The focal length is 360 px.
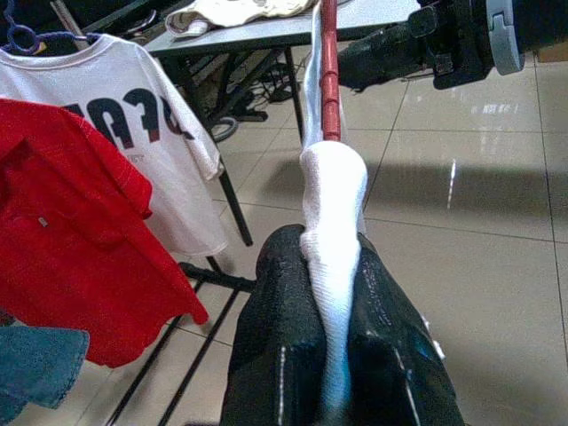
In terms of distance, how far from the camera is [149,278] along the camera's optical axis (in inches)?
30.08

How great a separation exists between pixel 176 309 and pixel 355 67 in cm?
77.0

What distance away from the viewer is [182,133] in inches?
29.35

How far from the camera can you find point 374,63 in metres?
0.232

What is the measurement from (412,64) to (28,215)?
2.089 ft

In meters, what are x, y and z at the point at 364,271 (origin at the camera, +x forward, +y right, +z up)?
(0.069, 0.015, -0.011)

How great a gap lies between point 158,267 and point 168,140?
26.6cm

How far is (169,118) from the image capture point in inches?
28.49

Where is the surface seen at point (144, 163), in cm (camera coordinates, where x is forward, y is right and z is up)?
(76.0, -30.4, 11.1)

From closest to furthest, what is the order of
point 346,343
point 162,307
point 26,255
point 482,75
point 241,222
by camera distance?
point 346,343, point 482,75, point 26,255, point 162,307, point 241,222

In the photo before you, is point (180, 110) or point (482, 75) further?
point (180, 110)

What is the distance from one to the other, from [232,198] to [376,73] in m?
0.906

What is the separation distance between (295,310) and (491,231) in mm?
1169

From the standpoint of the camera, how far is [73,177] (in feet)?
1.919

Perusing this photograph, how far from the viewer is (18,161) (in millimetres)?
540

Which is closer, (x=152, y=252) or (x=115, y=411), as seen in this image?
(x=152, y=252)

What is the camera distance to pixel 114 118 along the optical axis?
2.254ft

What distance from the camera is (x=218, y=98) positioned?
96.5 centimetres

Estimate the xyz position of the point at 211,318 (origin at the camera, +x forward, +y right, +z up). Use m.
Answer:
(1.086, -0.228, -0.310)

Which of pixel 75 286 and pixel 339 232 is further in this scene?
pixel 75 286

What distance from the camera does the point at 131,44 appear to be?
63.0 cm

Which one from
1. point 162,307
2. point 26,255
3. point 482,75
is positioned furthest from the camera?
point 162,307

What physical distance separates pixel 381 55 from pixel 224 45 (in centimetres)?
55.9
